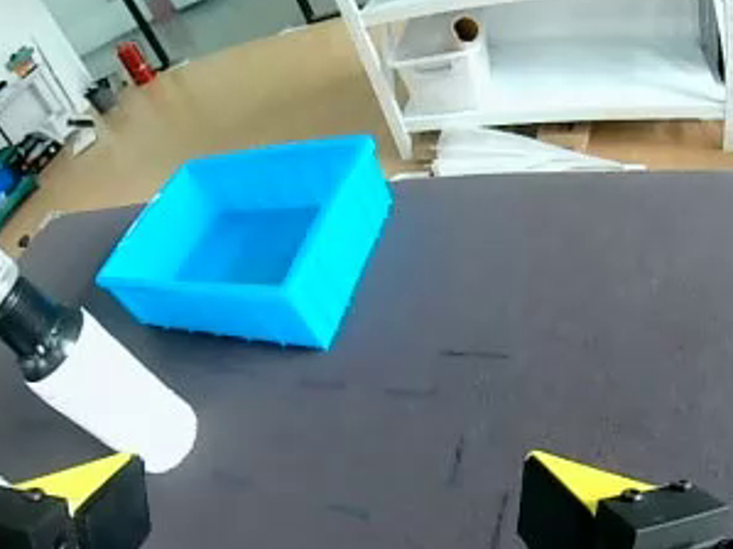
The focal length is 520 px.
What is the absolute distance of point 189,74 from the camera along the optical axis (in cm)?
370.6

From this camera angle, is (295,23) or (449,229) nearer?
(449,229)

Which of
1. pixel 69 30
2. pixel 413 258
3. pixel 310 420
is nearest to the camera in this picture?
pixel 310 420

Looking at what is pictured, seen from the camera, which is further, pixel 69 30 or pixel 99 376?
pixel 69 30

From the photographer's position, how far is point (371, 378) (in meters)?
0.34

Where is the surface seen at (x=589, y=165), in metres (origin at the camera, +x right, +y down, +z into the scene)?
(0.645, -0.317, 1.384)

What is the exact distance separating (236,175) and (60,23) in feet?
16.43

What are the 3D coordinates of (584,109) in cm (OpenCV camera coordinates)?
(65.0, -49.4, 139.6)

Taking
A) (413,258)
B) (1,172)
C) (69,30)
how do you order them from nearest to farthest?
(413,258)
(1,172)
(69,30)

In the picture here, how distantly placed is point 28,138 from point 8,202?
2.410 ft

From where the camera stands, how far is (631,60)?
4.749 ft

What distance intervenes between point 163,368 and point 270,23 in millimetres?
3739

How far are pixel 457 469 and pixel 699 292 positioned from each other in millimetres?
194

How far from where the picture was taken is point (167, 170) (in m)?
2.61

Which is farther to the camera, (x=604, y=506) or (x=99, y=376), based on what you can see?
(x=99, y=376)

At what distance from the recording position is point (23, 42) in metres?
3.69

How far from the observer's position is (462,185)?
442 millimetres

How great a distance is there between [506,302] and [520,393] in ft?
0.23

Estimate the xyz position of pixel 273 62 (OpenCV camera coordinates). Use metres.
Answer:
(-0.601, -1.385, 3.149)

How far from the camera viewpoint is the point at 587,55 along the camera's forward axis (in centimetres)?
154.3

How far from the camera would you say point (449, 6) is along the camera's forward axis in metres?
1.29

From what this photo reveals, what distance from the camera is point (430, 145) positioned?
1777mm

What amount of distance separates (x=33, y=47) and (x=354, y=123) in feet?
12.27
